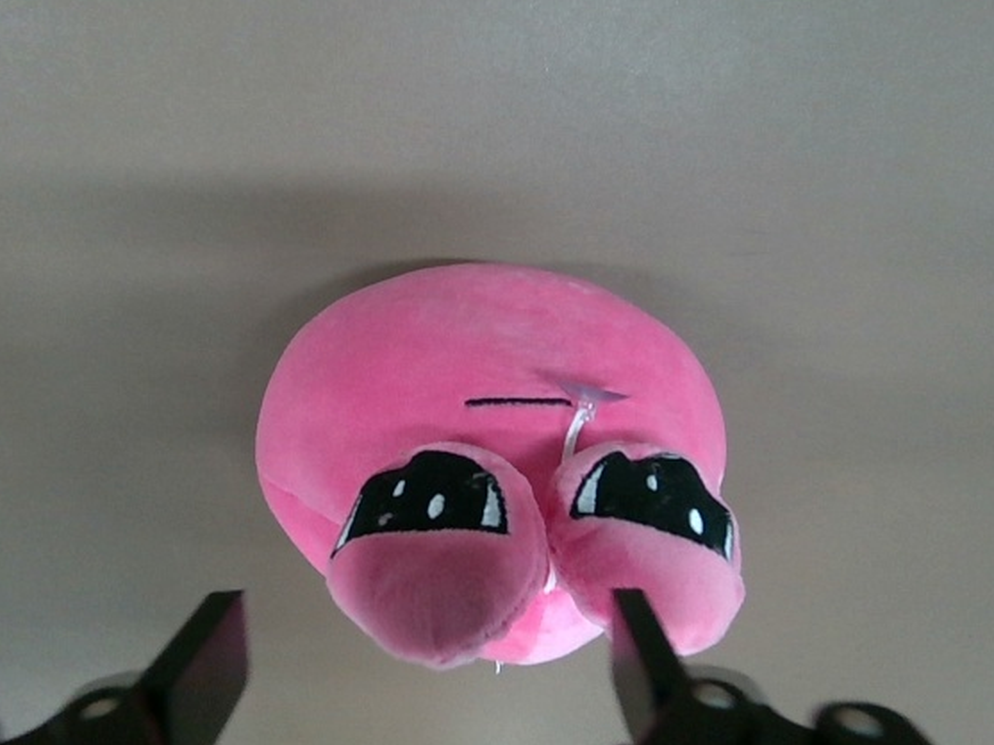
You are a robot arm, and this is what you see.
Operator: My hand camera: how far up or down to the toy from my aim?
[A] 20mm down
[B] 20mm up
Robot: B
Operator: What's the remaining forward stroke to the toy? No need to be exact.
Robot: 19mm
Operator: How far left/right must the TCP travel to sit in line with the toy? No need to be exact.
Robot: 13mm right
